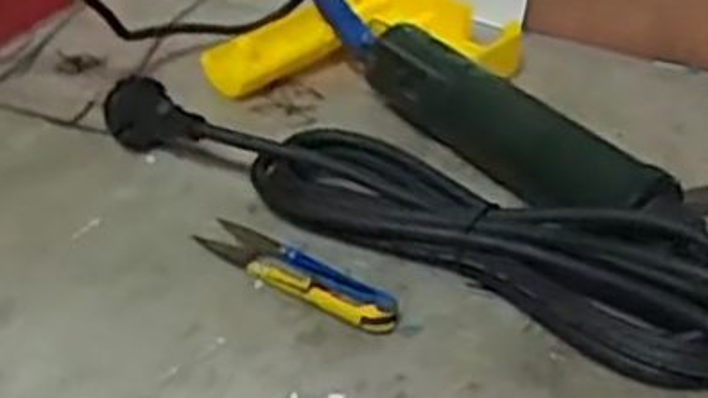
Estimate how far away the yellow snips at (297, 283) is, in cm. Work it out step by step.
Edge pixels: (193, 235), (390, 333)
True size: about 9.0 cm
Apparent size = sqrt((390 - 193)^2 + (333 - 235)^2) = 220 px
Focal length: about 1110 px
Distance from the camera = focal length * true size / apparent size = 1110 * 9.0 / 220 = 45.4 cm
